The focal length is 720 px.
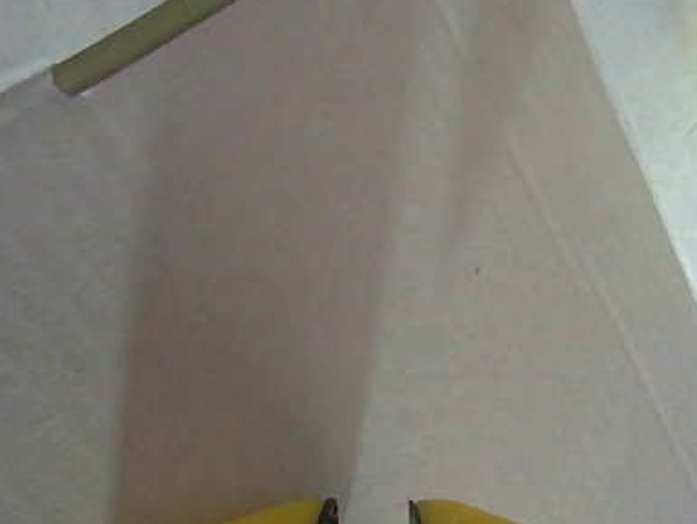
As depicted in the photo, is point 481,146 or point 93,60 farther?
point 481,146

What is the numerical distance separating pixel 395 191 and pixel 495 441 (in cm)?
4.5

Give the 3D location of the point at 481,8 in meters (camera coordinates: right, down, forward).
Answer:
(0.021, -0.040, 0.113)

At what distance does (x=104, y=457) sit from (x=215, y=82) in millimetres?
46

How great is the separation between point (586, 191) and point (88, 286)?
89mm

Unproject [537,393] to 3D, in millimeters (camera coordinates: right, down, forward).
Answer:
(32, 23, 121)

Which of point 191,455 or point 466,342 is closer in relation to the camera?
point 191,455

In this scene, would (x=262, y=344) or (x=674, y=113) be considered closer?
(x=262, y=344)

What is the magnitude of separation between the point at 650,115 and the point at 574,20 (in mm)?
24

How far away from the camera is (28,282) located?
0.08 metres

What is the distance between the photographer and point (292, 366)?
94mm

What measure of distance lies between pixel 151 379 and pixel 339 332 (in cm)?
2.7

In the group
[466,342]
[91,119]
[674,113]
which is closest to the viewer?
[91,119]

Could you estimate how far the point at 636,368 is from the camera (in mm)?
137

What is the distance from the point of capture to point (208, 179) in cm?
8.8

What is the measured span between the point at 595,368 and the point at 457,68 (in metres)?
0.06

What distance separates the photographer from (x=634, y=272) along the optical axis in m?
0.14

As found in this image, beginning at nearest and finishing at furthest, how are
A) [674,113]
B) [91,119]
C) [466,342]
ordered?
[91,119] → [466,342] → [674,113]

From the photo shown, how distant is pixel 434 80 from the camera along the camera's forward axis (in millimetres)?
108

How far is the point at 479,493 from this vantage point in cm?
11.4

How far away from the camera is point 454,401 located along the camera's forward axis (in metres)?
0.11

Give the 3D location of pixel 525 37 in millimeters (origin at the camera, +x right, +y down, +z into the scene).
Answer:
(30, -38, 119)

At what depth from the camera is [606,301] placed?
0.433ft
